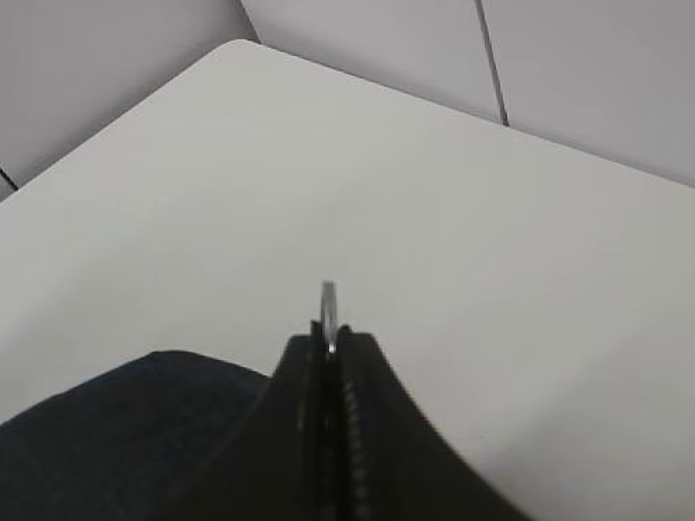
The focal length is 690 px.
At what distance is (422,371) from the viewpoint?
37.2cm

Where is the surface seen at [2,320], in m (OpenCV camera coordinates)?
(-0.279, 0.048, 0.558)

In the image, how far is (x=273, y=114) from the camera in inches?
24.65

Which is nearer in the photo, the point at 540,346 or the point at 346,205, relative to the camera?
the point at 540,346

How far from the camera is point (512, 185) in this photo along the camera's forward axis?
1.454 ft

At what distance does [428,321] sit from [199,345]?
155 millimetres

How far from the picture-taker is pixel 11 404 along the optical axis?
0.48m

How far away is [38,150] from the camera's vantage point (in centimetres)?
71.7

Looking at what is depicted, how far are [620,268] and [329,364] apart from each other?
30.2 centimetres

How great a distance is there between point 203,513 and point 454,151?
17.36 inches

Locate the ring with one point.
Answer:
(329,303)

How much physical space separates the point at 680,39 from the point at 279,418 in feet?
1.06

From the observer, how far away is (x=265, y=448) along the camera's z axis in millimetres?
82

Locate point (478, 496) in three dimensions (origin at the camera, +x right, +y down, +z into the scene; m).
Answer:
(0.014, 0.025, 0.073)

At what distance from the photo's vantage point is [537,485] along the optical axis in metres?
0.31

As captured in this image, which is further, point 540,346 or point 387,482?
point 540,346

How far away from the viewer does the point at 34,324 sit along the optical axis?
0.54 metres

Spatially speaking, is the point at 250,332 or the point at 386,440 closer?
the point at 386,440
